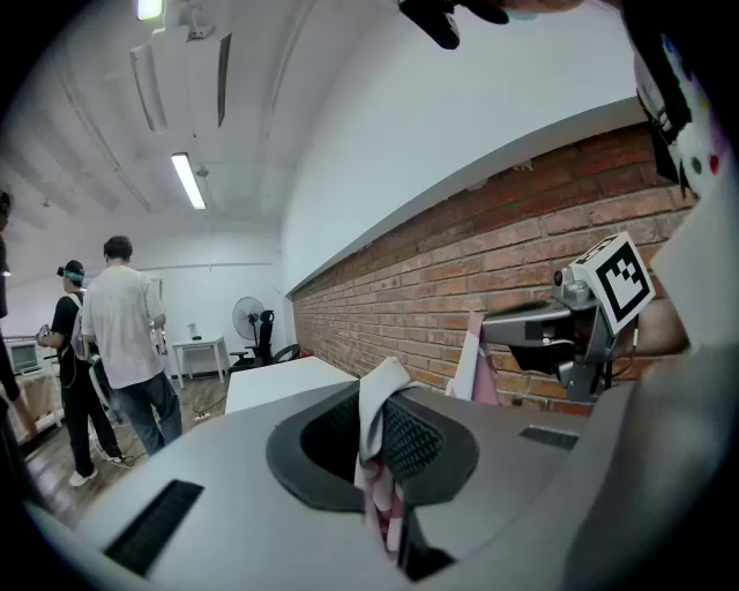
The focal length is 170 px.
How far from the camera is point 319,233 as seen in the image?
1235 mm

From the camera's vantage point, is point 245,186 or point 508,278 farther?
point 245,186

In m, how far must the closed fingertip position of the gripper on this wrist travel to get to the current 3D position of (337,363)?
1.512

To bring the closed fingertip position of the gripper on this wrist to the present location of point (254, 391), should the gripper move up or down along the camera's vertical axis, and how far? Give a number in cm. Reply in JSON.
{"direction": "down", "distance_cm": 42.6}

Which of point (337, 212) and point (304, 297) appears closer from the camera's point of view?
point (337, 212)

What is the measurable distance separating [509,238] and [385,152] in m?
0.544

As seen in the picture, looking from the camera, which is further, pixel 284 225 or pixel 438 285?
pixel 284 225

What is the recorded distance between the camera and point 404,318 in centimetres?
75.5

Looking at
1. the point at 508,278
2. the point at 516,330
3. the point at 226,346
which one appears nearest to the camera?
the point at 516,330

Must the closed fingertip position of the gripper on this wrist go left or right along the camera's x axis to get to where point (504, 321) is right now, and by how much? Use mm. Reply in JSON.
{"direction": "right", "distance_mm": 131}

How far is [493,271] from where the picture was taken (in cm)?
43.0

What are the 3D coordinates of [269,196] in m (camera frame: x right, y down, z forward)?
(-1.688, -1.726, 2.590)

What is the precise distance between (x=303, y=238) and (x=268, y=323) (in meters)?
1.281

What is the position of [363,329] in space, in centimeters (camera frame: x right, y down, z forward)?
(-1.5, 22.0, 107.0)

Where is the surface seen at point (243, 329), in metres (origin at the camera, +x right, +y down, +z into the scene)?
(-2.292, 0.658, 2.823)

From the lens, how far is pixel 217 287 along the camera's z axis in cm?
276.9

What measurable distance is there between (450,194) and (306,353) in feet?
7.638

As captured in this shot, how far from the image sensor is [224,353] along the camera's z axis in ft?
8.998

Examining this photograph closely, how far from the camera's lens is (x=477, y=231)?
1.499 ft

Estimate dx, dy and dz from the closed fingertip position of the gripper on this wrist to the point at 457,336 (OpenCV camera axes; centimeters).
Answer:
(30.5, 9.0, 43.0)

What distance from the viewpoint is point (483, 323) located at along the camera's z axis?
0.166 metres

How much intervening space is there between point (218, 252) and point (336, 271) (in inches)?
122.25

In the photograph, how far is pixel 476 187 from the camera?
1.405ft

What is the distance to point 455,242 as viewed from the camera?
52.5cm

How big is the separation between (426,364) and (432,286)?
1.041 feet

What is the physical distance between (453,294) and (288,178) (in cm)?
282.7

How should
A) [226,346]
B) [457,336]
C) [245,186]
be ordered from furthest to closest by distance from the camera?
1. [226,346]
2. [245,186]
3. [457,336]
